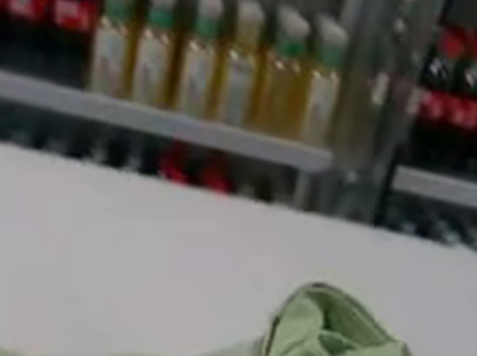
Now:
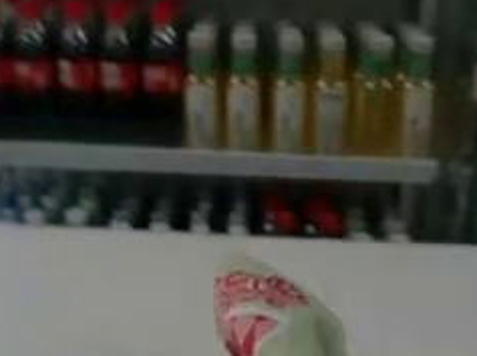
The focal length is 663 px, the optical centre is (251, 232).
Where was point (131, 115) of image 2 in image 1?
[36, 46]
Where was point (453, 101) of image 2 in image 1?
[357, 98]
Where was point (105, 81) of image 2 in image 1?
[13, 4]
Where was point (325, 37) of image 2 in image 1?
[244, 8]
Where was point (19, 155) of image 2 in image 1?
out of view
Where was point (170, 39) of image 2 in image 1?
out of view
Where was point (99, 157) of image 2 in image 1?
out of view
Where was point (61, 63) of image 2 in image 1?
out of view
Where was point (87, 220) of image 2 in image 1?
out of view
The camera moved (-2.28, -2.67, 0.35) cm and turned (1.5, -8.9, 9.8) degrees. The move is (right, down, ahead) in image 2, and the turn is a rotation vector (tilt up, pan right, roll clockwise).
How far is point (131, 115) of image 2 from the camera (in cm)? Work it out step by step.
Match in image 1: (36, 46)
Lens distortion: small
Without the rotation = (36, 46) rotated by (-1.5, 8.9, -9.8) degrees = (120, 100)
Parallax in y = 100 − 115 = -15 px
Pixels from centre = 100 − 232 = -132 px
Depth = (focal length × move down − pixels from centre × move ahead) / parallax = (663 × (-2.67) − (-132) × 0.35) / (-15) = (-1770.21 − (-46.2)) / (-15) = -1724.01 / (-15) = 114.9 cm
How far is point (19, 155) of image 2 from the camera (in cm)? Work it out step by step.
Match in image 1: out of view, so can't triangulate
Estimated depth ≈ 112.4 cm
